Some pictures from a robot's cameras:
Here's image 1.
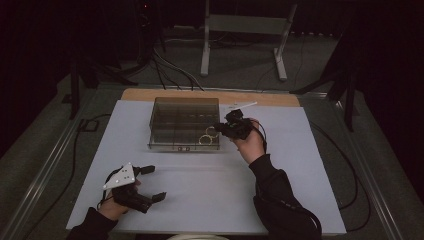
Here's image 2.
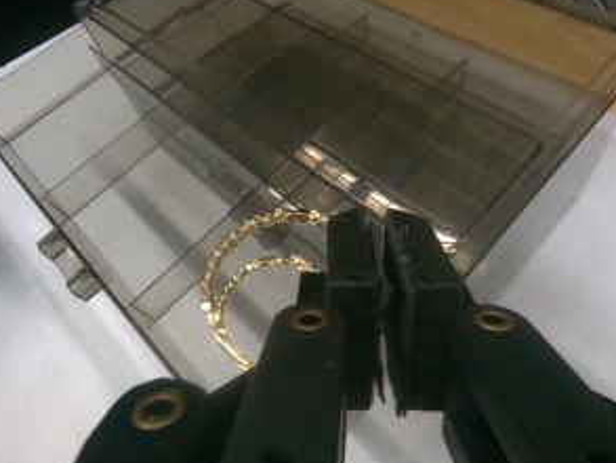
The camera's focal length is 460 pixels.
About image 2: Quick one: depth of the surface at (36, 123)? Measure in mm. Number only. 242
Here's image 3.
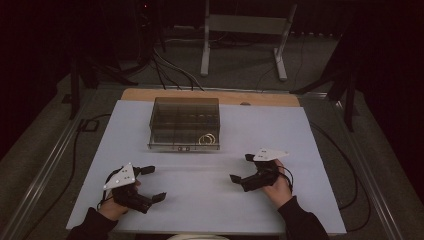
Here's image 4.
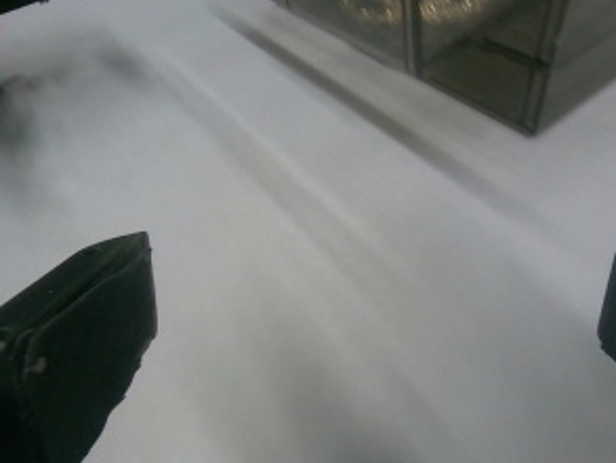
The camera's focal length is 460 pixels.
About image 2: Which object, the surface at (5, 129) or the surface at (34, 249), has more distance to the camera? surface at (34, 249)
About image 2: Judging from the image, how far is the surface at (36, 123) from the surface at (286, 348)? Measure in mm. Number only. 236
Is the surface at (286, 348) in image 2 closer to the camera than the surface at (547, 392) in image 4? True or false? True
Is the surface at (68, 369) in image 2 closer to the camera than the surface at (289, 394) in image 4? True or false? False
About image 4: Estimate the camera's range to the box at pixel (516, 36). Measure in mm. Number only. 188
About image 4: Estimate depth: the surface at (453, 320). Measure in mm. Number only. 165
